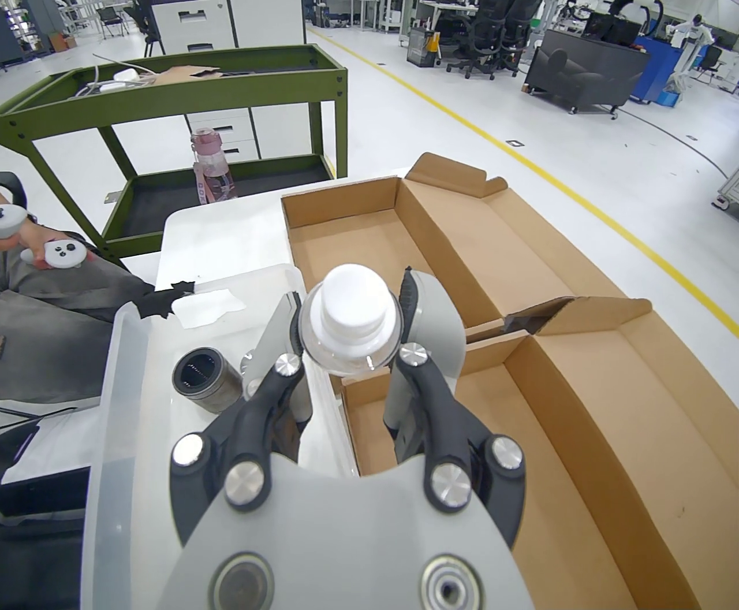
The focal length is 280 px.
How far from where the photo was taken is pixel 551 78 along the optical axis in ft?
8.94

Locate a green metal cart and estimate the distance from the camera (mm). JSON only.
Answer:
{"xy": [172, 103], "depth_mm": 505}

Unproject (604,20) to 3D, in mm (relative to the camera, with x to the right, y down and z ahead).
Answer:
(2358, -2631, 2288)

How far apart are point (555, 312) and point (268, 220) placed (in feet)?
1.59

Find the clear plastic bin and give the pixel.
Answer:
(116, 369)

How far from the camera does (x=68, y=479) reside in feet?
1.52

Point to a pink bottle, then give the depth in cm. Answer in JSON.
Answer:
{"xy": [210, 168], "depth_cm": 78.2}

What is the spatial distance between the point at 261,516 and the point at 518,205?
2.087ft

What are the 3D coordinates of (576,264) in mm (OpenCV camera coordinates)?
(360, -47, 444)

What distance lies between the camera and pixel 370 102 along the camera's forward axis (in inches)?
104.42

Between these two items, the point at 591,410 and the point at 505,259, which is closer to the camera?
the point at 591,410

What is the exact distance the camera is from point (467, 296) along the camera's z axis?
362mm

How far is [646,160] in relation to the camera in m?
2.15

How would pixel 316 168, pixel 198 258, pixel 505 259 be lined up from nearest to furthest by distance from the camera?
pixel 505 259, pixel 198 258, pixel 316 168

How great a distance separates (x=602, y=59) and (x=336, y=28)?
17.010 ft

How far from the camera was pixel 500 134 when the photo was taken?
7.406 feet

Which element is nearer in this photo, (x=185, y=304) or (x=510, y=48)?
(x=185, y=304)

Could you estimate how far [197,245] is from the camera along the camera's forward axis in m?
0.49

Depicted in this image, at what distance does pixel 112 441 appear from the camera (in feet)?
0.74

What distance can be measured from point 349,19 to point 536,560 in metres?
7.62

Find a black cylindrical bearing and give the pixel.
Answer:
(208, 374)
